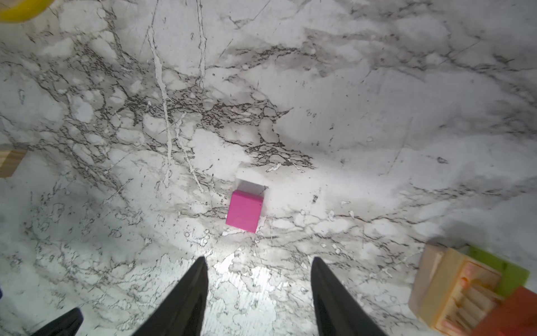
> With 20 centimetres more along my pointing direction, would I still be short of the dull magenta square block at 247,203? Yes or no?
no
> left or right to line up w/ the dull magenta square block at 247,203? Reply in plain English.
Aligning the TCP with the dull magenta square block at 247,203 requires a shift to the left.
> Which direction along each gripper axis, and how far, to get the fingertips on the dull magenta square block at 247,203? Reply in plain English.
In the gripper's frame, the offset from the fingertips to the dull magenta square block at 247,203 is 1.1 centimetres left, 2.4 centimetres down and 7.9 centimetres forward.
